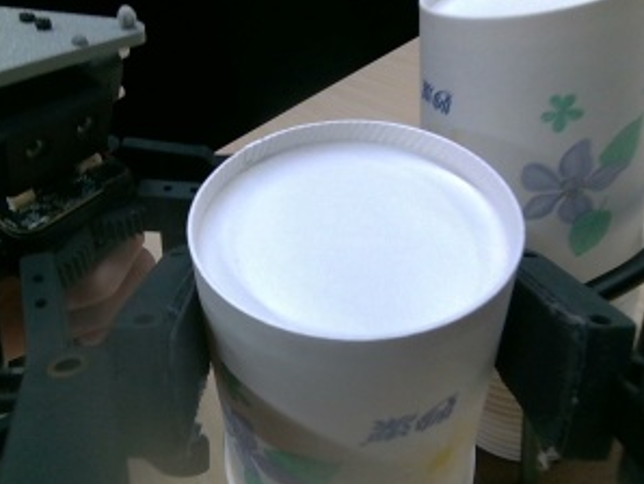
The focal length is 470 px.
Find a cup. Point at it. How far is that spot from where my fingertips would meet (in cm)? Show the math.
Where the fingertips would meet: pixel (343, 271), depth ~ 11.2 cm
Cup: pixel (355, 221), depth ~ 7.9 cm
Forward = object depth - fingertip depth = 7.9 - 11.2 = -3.3 cm
Right of the fingertips ~ -0.1 cm
Down from the fingertips ~ -1.0 cm
Straight-line distance = sqrt(forward**2 + right**2 + down**2) = sqrt((-3.3)**2 + (-0.1)**2 + (-1.0)**2) = 3.4 cm
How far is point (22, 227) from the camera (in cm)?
15.0
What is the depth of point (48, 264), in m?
0.148
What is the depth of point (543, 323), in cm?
7.7
